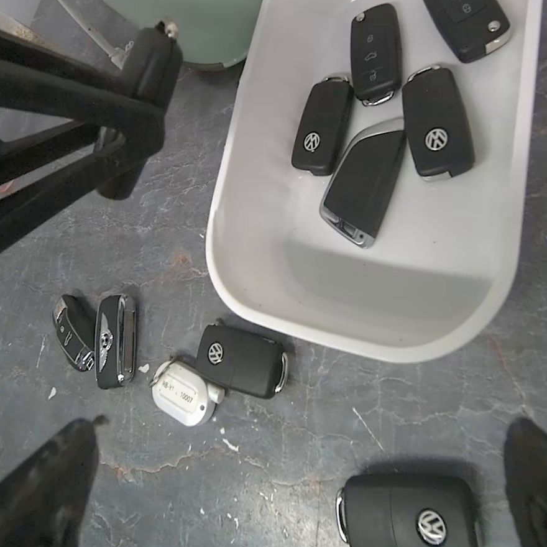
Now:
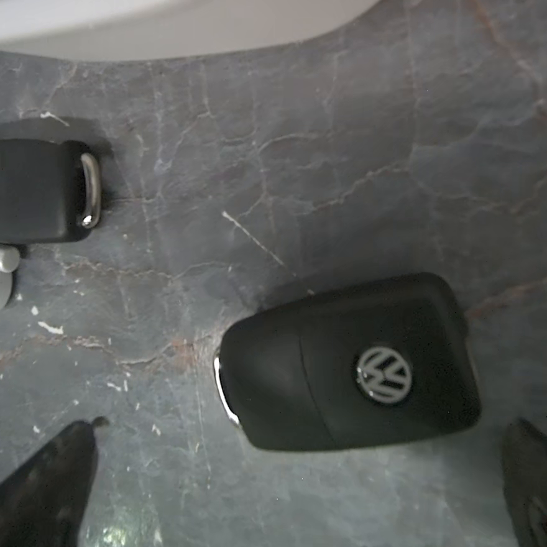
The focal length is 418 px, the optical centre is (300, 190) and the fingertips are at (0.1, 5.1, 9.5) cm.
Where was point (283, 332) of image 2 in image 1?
[382, 489]
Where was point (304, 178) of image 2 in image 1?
[401, 404]
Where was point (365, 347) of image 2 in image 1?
[424, 509]
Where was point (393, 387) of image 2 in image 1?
[436, 535]
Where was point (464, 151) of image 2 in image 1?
[485, 418]
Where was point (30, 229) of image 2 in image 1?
[246, 386]
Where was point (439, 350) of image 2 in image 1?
[462, 522]
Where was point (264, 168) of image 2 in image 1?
[380, 391]
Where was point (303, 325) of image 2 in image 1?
[393, 488]
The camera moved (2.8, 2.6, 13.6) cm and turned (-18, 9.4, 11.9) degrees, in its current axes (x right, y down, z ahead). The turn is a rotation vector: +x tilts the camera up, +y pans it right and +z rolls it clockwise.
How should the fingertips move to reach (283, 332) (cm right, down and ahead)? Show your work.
Match in image 1: (382, 489)
Lens distortion: small
Without the rotation = (382, 489) rotated by (18, -9.4, -11.9) degrees = (343, 306)
Disparity in x = 343 − 283 = 60 px
Pixels from centre = 343 − 300 = 43 px
Depth = (focal length × move right − pixels from centre × move ahead) / disparity = (418 × 2.8 − 43 × 13.6) / 60 = (1170.4 − 584.8) / 60 = 585.6 / 60 = 9.8 cm
Right of the camera ≈ -0.4 cm
Down from the camera ≈ 3.1 cm
From the fingertips = (right, down, depth) − fingertips = (-0.4, 3.1, 9.8) − (0.1, 5.1, 9.5) = (-0.5, -2.0, 0.3) cm
Between the fingers? maybe
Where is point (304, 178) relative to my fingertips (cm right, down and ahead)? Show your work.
Match in image 1: (401, 404)
Lens distortion: small, but non-square pixels can throw off triangulation
Depth ≈ 11.6 cm
Right of the camera = (x − centre x) × depth / focal length = (304 − 300) × 11.6 / 418 = 0.1 cm
Down from the camera = (y − centre y) × depth / focal length = (178 − 190) × 11.6 / 418 = -0.3 cm
From the fingertips = (right, down, depth) − fingertips = (0.1, -0.3, 11.6) − (0.1, 5.1, 9.5) = (0.0, -5.4, 2.1) cm
Between the fingers? no
